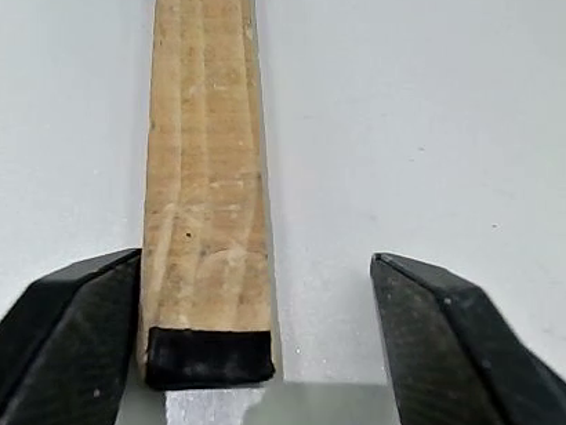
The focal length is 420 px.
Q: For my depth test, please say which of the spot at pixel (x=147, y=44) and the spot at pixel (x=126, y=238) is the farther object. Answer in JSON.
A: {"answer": "spot at pixel (x=147, y=44)"}
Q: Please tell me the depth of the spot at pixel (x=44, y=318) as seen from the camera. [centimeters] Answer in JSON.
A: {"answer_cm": 6.1}
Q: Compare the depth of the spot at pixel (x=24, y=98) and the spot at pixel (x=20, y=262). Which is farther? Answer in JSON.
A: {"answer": "spot at pixel (x=24, y=98)"}
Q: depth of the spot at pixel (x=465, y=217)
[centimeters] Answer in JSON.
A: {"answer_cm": 11.9}
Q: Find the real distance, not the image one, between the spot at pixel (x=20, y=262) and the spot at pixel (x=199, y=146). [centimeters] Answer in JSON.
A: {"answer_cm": 5.3}
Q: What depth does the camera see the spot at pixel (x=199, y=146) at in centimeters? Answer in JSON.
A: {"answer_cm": 10.5}
